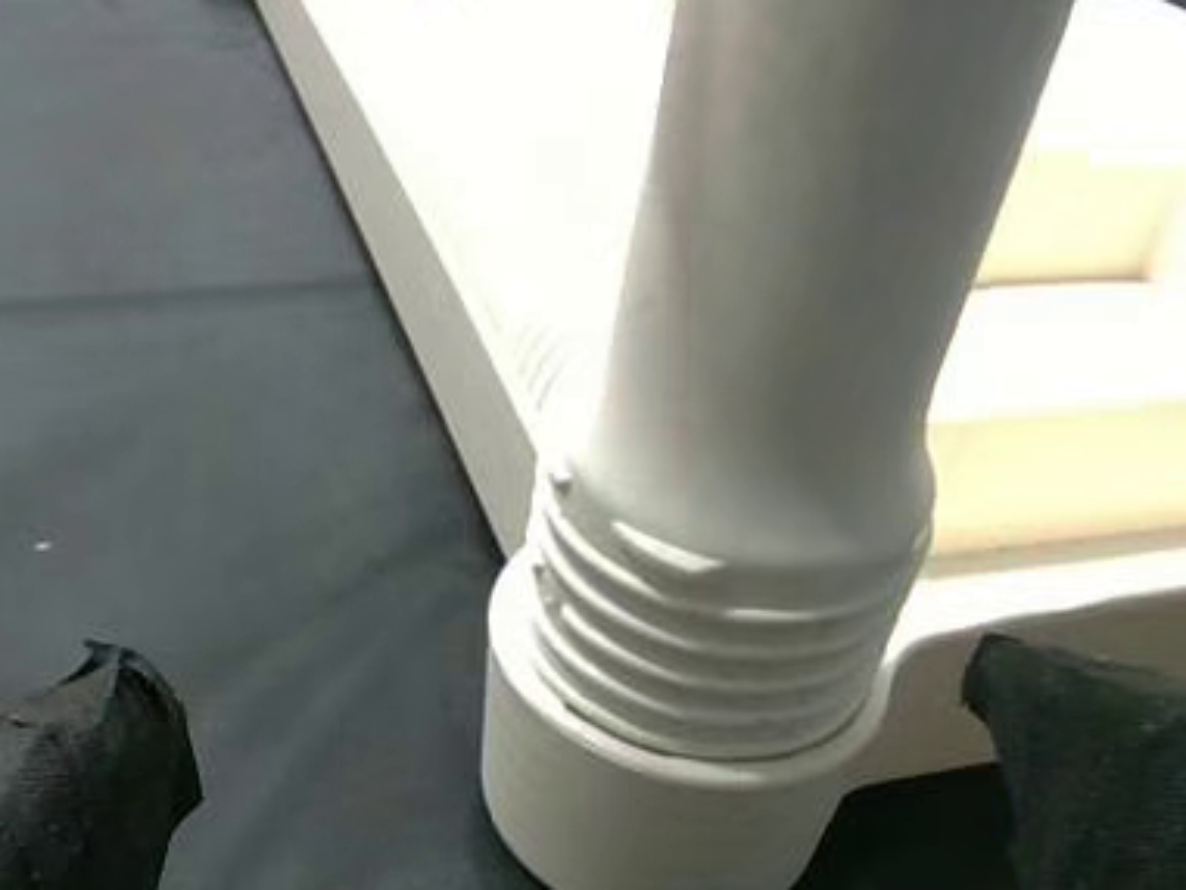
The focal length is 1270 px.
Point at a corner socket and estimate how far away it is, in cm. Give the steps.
Pixel: (667, 804)
Endpoints: (484, 724), (831, 814)
Span in the image = √((831 - 484)² + (814 - 724)²) = 358 px
True span ≈ 4.7 cm
Depth = focal length · true span / span in the image = 1270 · 4.7 / 358 = 16.7 cm
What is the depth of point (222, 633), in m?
0.21
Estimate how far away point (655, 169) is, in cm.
12.2
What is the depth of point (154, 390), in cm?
27.1
